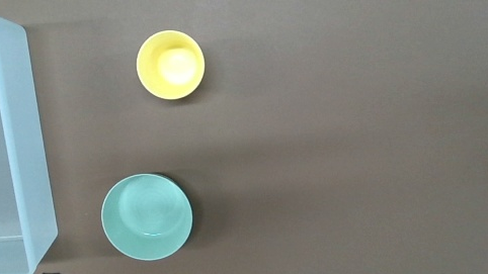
<question>Tell me how far into the scene the bowl at (x=146, y=207) sits, measured from the camera. (Unit: m) Round it. Leave out the unit.</question>
<answer>0.56</answer>
<question>Width across the bowl at (x=146, y=207), please. (Unit: m) Round it. Leave out the unit.</question>
<answer>0.12</answer>
